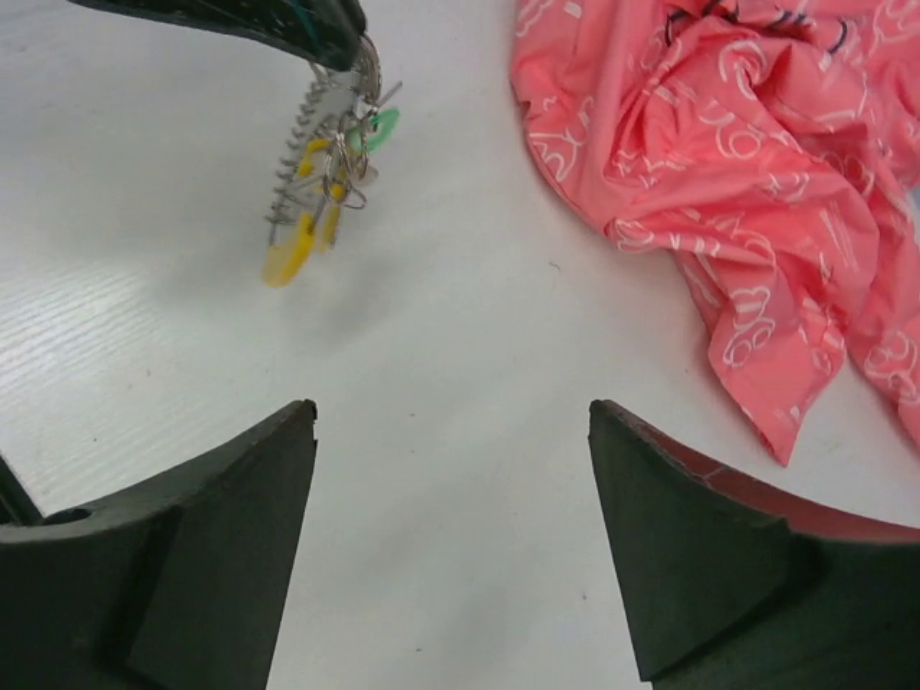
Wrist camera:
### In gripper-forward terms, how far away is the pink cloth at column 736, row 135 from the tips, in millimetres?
249

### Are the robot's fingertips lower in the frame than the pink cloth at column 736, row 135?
yes

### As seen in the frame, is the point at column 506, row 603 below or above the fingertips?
below

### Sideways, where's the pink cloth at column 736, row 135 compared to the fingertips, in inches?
right: 7.1

